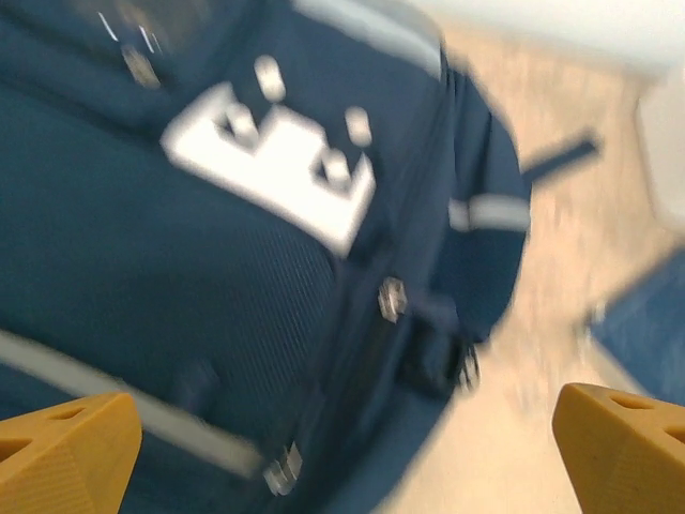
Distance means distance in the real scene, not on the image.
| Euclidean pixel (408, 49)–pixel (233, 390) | 9.5in |
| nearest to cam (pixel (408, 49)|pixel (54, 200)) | pixel (54, 200) |
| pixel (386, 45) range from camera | 10.9in |
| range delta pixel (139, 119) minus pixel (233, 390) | 2.2in |
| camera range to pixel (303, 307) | 7.4in |
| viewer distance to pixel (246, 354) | 6.9in |
